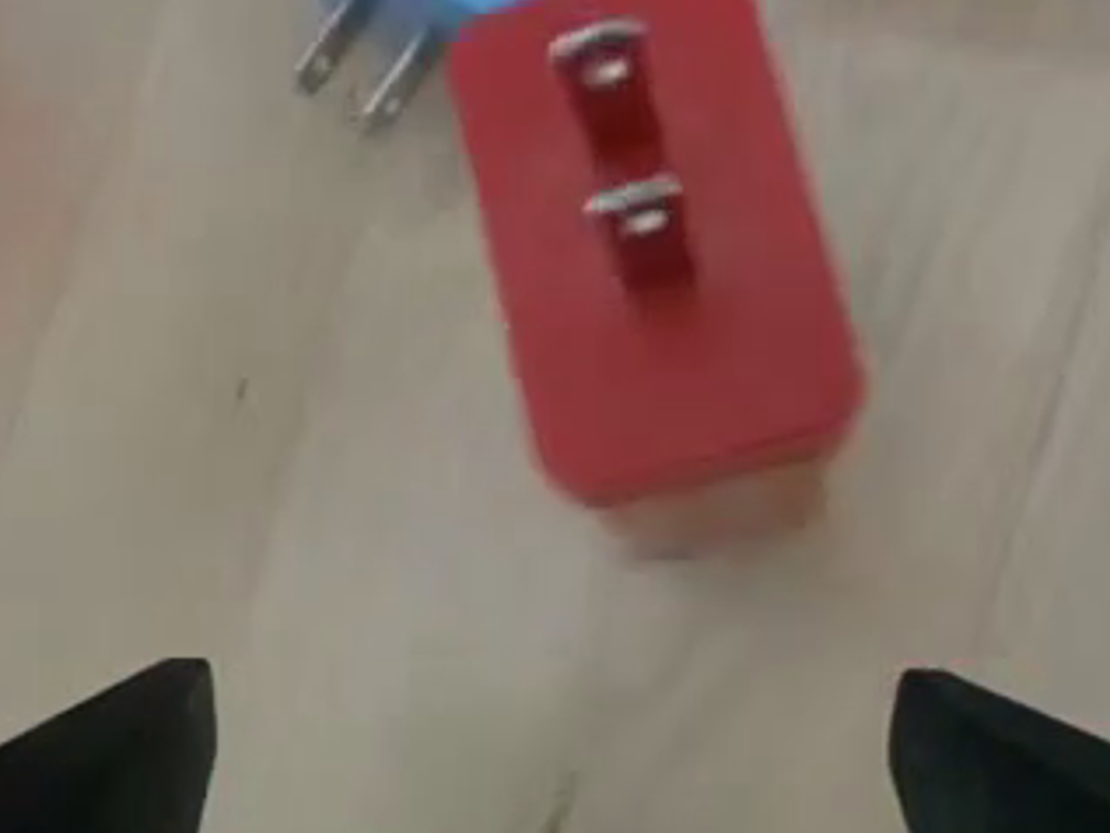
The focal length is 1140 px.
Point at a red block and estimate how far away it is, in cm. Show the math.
Location: (684, 351)
Opposite edges: (505, 305), (815, 214)
Span in the image = sqrt((815 - 505)^2 + (305 - 214)^2) = 323 px
Actual span: about 2.6 cm
Depth = focal length * actual span / span in the image = 1140 * 2.6 / 323 = 9.2 cm
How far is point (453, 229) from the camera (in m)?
0.161
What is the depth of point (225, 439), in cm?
16.6
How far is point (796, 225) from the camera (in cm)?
9.2
